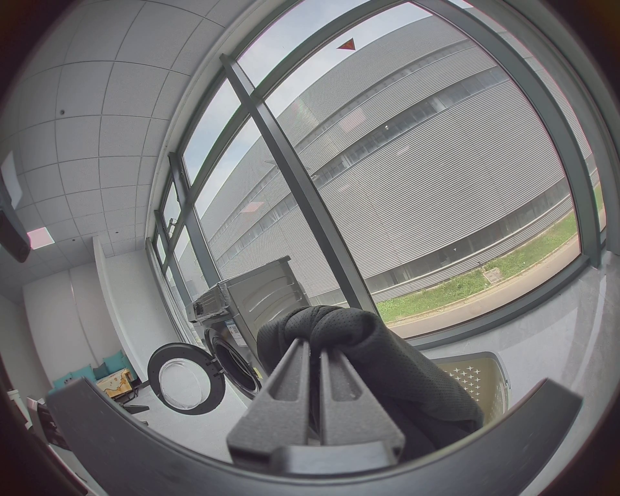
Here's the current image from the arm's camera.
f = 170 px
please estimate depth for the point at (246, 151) approx. 1.20 m
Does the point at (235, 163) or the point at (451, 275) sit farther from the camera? the point at (235, 163)
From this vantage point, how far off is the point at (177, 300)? approx. 3.06 m
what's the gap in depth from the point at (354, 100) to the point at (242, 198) approx. 0.58 m
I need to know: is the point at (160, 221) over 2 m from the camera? yes
